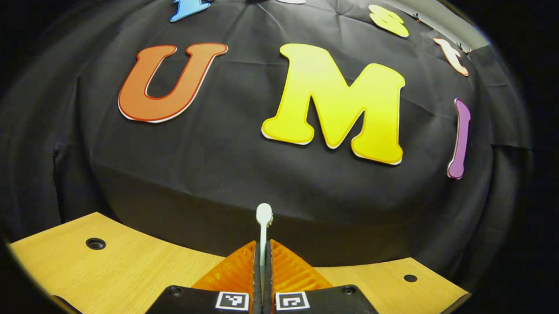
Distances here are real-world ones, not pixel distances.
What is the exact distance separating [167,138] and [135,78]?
0.786ft

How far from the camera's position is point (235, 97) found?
36.8 cm

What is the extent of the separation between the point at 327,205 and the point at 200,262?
0.30 metres

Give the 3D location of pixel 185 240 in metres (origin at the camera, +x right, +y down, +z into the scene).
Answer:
(-0.209, 0.212, 0.335)

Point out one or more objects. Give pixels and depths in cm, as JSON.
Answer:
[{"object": "toothbrush", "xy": [263, 221], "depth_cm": 15.0}]

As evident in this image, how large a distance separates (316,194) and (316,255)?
17.6cm

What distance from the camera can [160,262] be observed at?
0.25 metres

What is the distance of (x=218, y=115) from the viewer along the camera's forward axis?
1.174 ft

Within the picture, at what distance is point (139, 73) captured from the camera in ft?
1.09

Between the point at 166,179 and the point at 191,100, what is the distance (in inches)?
7.96

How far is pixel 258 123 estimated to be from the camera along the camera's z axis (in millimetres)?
363

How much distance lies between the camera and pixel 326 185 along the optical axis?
0.36 m

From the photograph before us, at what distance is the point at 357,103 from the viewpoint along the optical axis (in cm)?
38.0

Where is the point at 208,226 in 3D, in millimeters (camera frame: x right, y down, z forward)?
(-145, 162, 335)

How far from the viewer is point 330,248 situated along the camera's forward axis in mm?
368
